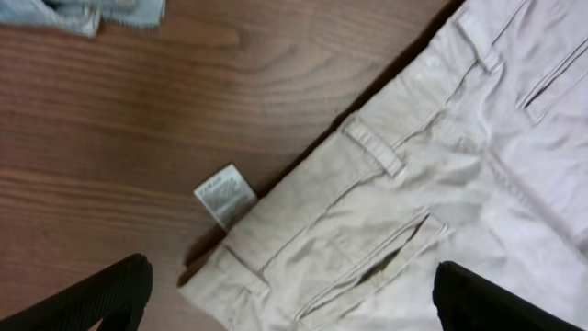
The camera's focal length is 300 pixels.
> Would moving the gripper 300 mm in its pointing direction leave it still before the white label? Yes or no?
No
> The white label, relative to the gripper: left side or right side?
The white label? left.
